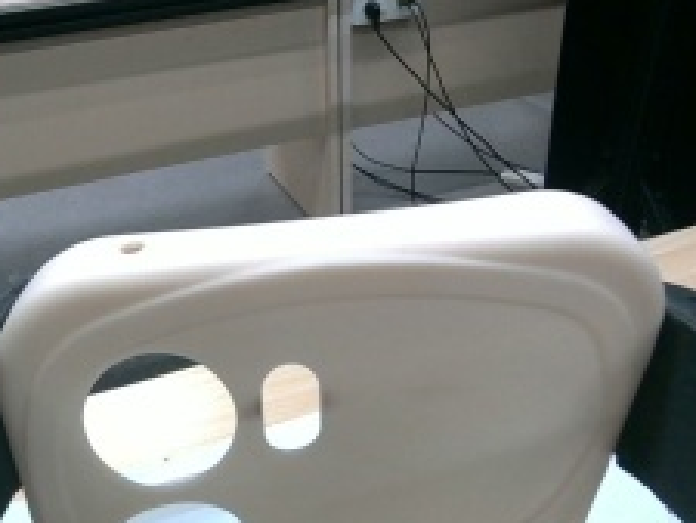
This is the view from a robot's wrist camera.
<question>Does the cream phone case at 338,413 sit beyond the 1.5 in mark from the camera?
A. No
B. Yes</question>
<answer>B</answer>
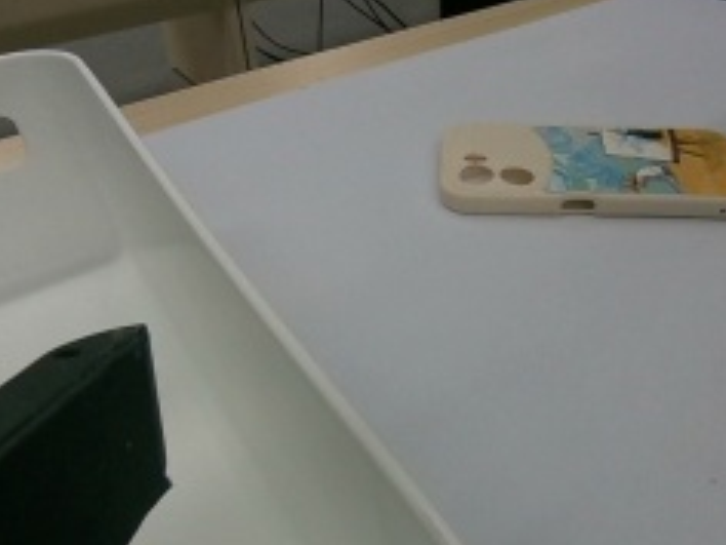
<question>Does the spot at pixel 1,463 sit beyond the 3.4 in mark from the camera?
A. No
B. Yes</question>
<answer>A</answer>
